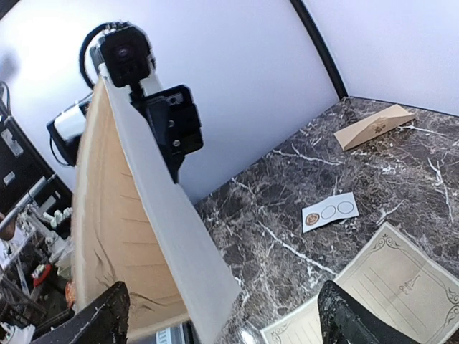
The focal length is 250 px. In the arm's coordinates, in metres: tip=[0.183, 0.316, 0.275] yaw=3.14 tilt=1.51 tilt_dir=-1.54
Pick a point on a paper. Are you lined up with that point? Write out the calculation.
Paper: at (338, 207)
Spot straight below the gripper: below the picture
Offset right in the picture ≈ 0.099 m
Offset up in the picture ≈ 0.289 m
Picture right, in the arm's axes = (cos(yaw), sin(yaw)) = (cos(3.14), sin(3.14)) = (-1.000, 0.002)
Picture up, in the arm's axes = (-sin(yaw), cos(yaw)) = (-0.002, -1.000)
Move = offset right × picture right + offset up × picture up = 0.099 × (-1.000, 0.002) + 0.289 × (-0.002, -1.000) = (-0.100, -0.289) m
Goal = tip + move = (0.183, 0.316) + (-0.100, -0.289) = (0.083, 0.027) m
Distance to move = √((-0.100)² + (-0.289)²) = 0.306 m
Lined up (within 0.02 m)? 0.306 ≥ 0.02, so no
